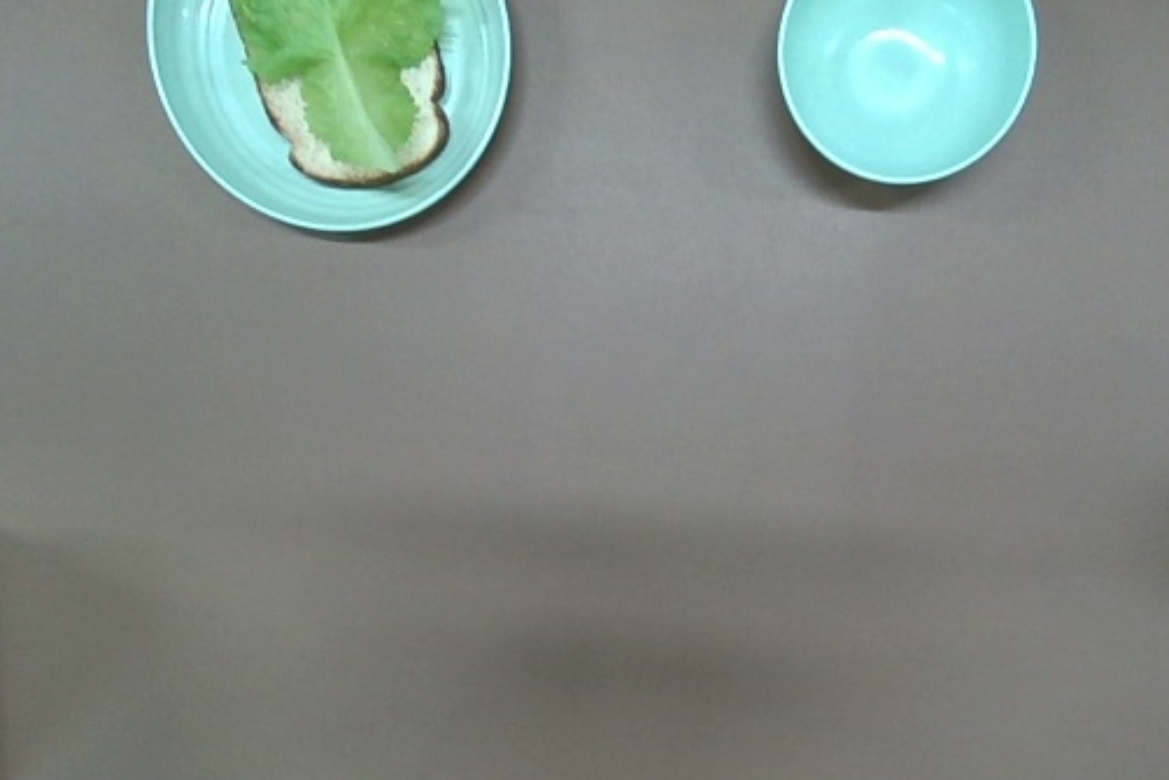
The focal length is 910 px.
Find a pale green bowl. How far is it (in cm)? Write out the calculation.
Location: (909, 22)
Opposite edges: (778, 51), (1035, 51)
Apparent size = 1035 - 778 = 257 px
Actual size ≈ 13.3 cm
Distance from the camera = focal length · actual size / apparent size = 910 · 13.3 / 257 = 47.1 cm
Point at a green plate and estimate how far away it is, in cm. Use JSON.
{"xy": [206, 87], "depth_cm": 50.7}
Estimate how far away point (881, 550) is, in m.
0.564
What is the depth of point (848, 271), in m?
0.536
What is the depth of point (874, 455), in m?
0.554
